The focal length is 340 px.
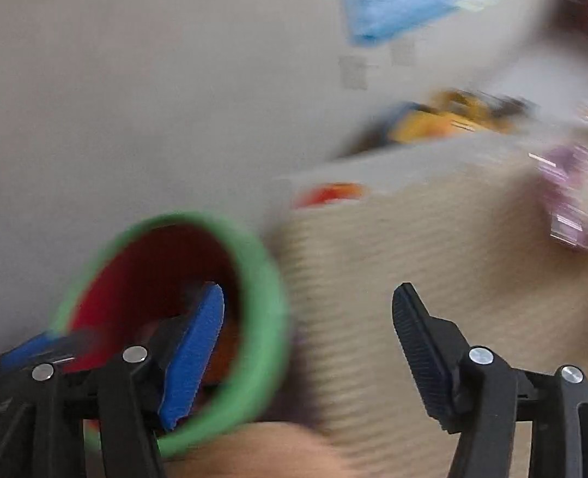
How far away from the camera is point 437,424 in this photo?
198 millimetres

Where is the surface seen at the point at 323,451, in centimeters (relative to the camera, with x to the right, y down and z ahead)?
(1.7, 13.6, 18.2)

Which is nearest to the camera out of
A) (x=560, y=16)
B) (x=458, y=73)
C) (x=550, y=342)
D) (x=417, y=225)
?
(x=550, y=342)

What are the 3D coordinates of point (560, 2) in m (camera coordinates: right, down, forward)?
(1.661, -1.420, 1.169)

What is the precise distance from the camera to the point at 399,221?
30.2cm

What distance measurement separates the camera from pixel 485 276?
251 mm

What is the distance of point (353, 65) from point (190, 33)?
0.368m

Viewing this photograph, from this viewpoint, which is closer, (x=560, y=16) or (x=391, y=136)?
(x=391, y=136)

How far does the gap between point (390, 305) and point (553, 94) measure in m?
1.404

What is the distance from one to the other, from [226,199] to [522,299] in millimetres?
546

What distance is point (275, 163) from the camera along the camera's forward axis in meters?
0.672

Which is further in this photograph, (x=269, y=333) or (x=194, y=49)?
(x=194, y=49)

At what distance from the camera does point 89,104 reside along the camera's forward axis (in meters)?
0.375

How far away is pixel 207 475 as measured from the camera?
158 millimetres

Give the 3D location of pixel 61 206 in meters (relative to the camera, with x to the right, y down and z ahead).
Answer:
(-0.368, -0.041, 0.435)

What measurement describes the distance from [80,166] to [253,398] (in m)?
0.417

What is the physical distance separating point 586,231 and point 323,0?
54.5 cm

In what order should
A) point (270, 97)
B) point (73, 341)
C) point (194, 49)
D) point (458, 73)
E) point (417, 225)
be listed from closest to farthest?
point (73, 341)
point (417, 225)
point (194, 49)
point (270, 97)
point (458, 73)

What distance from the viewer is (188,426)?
196mm

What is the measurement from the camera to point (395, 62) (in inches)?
27.46

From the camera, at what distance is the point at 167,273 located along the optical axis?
0.373 metres

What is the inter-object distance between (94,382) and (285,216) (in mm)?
273

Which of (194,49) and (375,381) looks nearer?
(375,381)
